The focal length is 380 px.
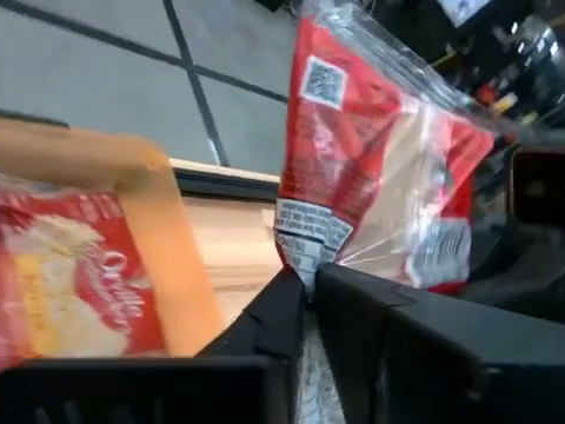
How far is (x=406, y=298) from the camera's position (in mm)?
69

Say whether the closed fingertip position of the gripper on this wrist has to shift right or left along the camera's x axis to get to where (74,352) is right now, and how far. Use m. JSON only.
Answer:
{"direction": "left", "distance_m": 0.130}

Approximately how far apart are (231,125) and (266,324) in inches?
79.29

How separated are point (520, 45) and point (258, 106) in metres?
3.186

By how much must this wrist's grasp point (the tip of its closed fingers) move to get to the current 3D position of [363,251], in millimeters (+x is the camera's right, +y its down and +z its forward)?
(19, -8, 13)

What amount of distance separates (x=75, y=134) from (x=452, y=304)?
270 millimetres

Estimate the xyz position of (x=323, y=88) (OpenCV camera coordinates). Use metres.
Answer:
(0.012, -0.038, 0.117)

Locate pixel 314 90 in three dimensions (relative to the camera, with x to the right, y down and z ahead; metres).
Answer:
(0.010, -0.037, 0.116)

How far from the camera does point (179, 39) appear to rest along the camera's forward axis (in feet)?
6.993

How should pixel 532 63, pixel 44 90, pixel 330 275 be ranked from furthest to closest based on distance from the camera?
pixel 532 63 > pixel 44 90 > pixel 330 275

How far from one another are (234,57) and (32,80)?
1376 millimetres

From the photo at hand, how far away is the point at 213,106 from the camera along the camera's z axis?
198.6 cm

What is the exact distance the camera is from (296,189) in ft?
0.351

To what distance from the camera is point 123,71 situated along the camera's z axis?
5.414 ft

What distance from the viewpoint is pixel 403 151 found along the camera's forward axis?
136 mm

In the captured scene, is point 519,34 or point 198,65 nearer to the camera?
point 198,65

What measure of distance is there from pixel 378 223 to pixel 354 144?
0.027 metres

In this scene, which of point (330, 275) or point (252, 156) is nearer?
point (330, 275)

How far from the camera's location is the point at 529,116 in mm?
3929

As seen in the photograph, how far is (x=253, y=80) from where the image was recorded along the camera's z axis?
244.2cm

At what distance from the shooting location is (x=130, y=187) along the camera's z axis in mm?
309

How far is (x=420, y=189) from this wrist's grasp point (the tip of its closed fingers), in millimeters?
61

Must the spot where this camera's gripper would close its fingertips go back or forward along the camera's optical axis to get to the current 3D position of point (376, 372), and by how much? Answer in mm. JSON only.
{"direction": "back", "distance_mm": 49}

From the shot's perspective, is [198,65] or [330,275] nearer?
[330,275]

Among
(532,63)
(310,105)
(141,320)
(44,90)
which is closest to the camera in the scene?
(310,105)

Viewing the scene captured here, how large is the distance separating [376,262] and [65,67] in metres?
1.661

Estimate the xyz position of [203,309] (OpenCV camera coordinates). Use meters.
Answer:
(-0.056, 0.069, 0.266)
